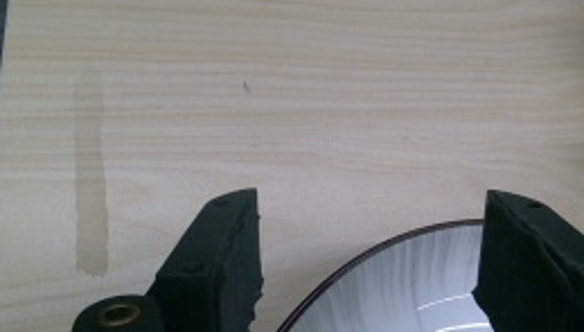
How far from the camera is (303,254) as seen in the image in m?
0.174

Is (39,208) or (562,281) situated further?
(39,208)

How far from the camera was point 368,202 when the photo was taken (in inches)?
7.48

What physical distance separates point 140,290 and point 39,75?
9.5cm

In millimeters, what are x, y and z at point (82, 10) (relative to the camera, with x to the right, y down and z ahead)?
(-87, -65, 218)

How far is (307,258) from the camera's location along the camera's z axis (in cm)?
17.3

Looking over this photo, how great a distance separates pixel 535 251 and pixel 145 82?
165 millimetres

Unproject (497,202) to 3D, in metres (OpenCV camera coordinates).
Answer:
(0.042, 0.007, 0.097)

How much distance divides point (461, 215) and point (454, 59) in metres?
0.088

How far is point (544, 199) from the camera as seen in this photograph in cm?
20.4

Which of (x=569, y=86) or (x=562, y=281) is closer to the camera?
(x=562, y=281)

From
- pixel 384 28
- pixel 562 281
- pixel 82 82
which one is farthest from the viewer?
pixel 384 28

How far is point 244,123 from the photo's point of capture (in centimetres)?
20.0

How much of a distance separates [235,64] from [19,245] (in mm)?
108

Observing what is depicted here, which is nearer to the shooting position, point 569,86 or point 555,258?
point 555,258

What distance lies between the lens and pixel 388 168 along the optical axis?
200 mm

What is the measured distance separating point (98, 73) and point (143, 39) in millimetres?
25

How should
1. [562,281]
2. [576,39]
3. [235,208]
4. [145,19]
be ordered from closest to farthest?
[562,281] → [235,208] → [145,19] → [576,39]

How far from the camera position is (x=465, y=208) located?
195 millimetres

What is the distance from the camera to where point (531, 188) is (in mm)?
207

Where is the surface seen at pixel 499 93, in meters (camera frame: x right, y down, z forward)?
(0.101, -0.035, 0.234)

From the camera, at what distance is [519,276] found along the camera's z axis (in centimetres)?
8.5

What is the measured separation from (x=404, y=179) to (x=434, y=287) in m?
0.061
